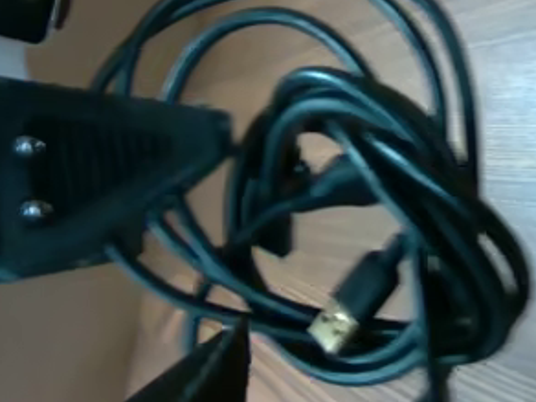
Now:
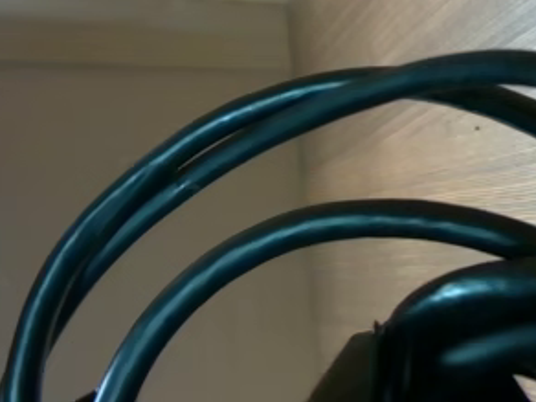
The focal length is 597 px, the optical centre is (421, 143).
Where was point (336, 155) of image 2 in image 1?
[229, 78]
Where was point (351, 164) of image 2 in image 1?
[240, 89]
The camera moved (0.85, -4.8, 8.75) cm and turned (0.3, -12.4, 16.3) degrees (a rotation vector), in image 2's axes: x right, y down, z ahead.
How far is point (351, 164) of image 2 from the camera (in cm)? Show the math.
In image 1: (240, 89)
Lens distortion: small
Without the rotation = (240, 89) rotated by (-0.3, 12.4, -16.3) degrees = (366, 127)
Parallax in y = 127 - 164 = -37 px
Pixels from centre = 127 - 143 = -16 px
Depth = (focal length * move down - pixels from centre * move ahead) / parallax = (597 * (-4.8) - (-16) * 8.75) / (-37) = (-2865.6 - (-140)) / (-37) = -2725.6 / (-37) = 73.7 cm
